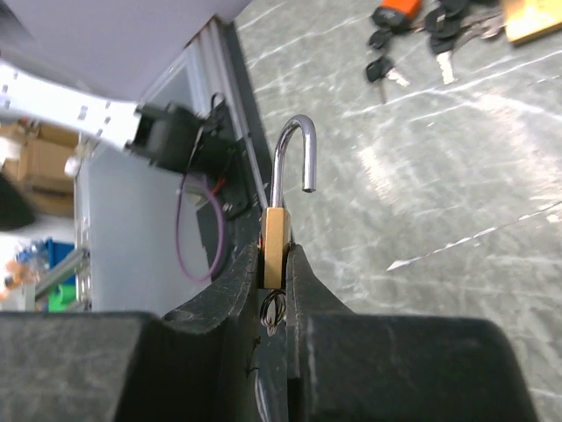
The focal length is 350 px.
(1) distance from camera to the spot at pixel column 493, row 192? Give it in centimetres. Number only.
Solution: 32
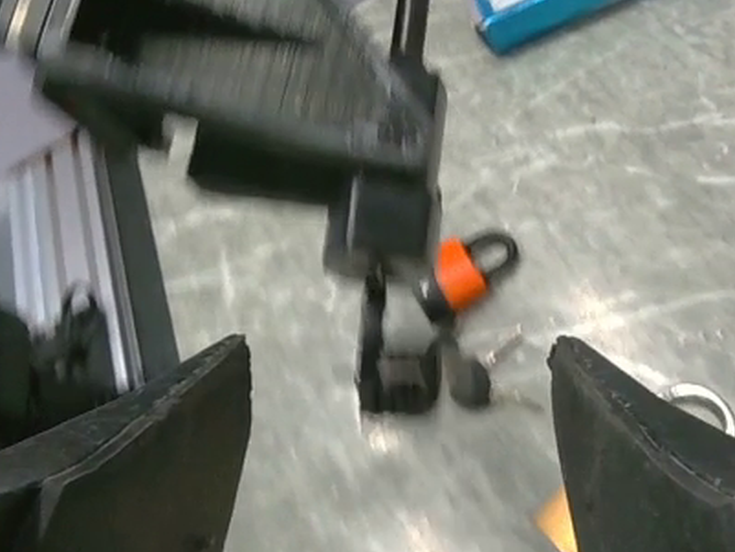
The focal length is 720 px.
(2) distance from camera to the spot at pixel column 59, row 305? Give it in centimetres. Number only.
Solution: 60
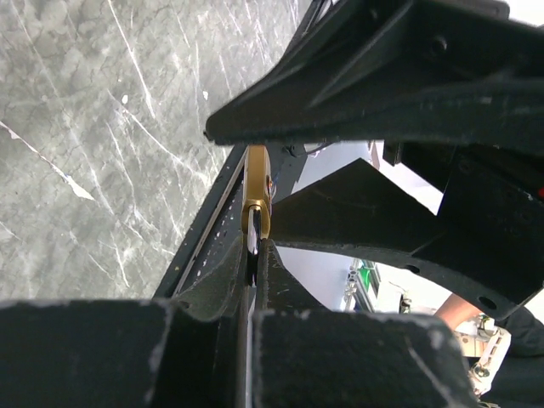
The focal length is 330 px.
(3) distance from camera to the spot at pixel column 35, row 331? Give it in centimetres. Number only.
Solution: 3
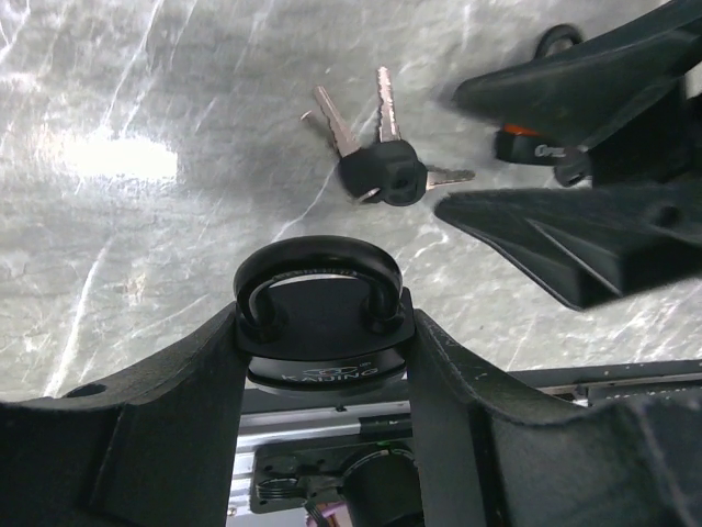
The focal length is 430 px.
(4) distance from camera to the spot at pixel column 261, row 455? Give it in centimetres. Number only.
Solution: 32
